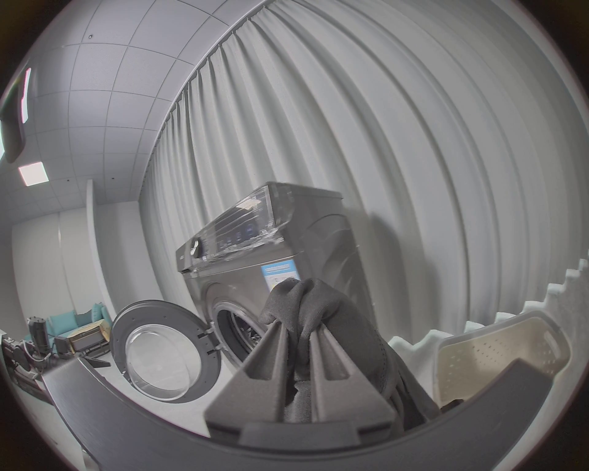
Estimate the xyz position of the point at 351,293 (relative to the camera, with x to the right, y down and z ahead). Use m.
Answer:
(0.148, 0.154, 0.392)

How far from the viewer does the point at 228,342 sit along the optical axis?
501 mm

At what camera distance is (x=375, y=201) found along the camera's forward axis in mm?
655

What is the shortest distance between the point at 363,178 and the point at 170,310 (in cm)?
94.9

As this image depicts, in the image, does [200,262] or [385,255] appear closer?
[200,262]

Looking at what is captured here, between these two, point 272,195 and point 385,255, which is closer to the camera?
point 272,195

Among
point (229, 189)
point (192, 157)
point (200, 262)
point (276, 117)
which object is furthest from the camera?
point (192, 157)

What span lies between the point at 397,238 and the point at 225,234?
0.637 meters

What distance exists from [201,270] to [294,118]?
842 mm

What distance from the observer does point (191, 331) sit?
0.466 meters

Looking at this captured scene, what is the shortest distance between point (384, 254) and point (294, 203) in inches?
24.01

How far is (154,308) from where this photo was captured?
0.417 m

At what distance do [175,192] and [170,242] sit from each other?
0.762m

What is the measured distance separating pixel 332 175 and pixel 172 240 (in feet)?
7.158

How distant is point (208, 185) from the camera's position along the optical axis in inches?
47.29

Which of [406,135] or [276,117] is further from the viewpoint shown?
[276,117]

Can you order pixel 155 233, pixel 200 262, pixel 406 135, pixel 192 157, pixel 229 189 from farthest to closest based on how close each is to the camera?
1. pixel 155 233
2. pixel 192 157
3. pixel 229 189
4. pixel 406 135
5. pixel 200 262

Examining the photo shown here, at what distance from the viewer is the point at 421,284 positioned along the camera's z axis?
1.976ft

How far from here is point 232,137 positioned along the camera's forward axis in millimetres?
1023

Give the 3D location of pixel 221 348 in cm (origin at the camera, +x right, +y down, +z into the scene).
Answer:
(-29.7, 46.2, 52.5)

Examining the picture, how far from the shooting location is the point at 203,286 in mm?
450

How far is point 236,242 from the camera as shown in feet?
0.956

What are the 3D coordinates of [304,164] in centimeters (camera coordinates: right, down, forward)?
(5.0, -37.1, 80.6)
